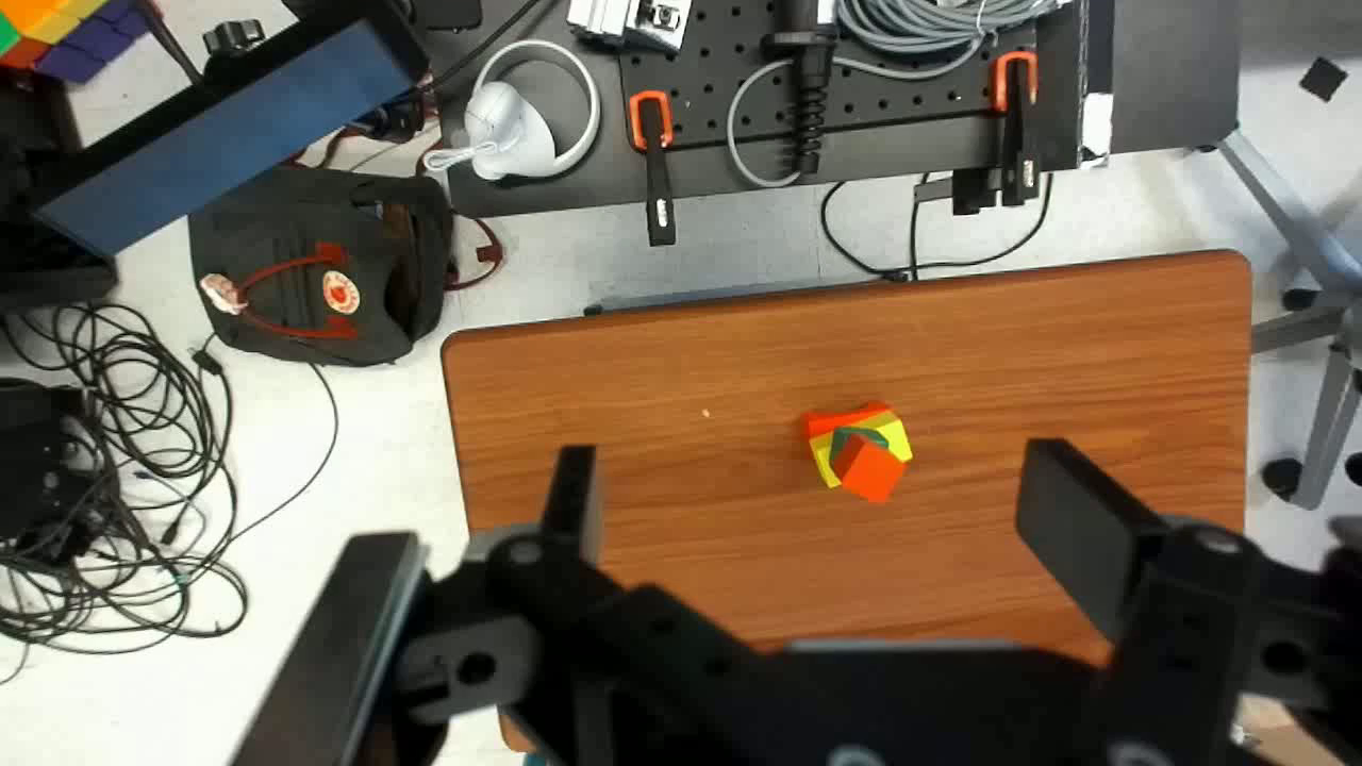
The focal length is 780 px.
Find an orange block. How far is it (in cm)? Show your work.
Pixel: (867, 466)
Edge pixels: (839, 452), (894, 486)
Apparent size = √((894 - 839)² + (486 - 452)²) = 65 px
Real size ≈ 4.4 cm
Distance = focal length × real size / apparent size = 780 × 4.4 / 65 = 52.8 cm
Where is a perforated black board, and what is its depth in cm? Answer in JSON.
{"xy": [702, 72], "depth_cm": 57.2}
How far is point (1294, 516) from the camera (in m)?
1.48
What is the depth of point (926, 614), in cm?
62.2
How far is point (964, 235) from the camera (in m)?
1.36
